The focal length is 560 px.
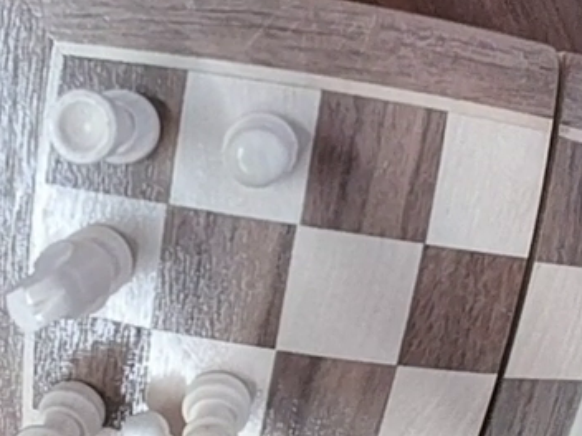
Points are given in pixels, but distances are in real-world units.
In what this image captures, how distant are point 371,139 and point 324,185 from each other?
0.048ft

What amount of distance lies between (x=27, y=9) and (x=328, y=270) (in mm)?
94

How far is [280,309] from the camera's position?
129 mm

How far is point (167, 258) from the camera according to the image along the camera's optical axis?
0.415 feet

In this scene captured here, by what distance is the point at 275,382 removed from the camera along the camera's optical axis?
132 mm

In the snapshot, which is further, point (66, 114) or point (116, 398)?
point (116, 398)

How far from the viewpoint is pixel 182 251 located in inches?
4.98

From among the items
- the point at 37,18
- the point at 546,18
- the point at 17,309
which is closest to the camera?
the point at 17,309

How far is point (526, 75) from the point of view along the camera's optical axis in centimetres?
12.2

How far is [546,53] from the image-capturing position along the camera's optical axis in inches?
4.79

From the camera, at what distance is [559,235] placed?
5.08 inches

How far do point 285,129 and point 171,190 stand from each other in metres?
0.032

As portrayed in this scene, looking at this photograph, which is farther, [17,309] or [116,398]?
[116,398]

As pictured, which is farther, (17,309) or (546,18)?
(546,18)

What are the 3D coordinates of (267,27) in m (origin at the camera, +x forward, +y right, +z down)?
(0.119, -0.005, -0.042)

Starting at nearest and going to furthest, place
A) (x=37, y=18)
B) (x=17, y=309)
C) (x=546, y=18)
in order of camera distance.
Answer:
(x=17, y=309), (x=37, y=18), (x=546, y=18)

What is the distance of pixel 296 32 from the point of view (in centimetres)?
11.9

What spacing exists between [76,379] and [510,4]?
0.156 m

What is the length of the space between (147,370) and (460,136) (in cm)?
9.3

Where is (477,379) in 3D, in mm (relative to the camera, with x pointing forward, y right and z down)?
(134, 47, 41)

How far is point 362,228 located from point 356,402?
4.4cm

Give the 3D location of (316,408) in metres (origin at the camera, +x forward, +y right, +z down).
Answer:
(0.134, 0.007, 0.047)

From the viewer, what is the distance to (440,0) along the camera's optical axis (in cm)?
14.4
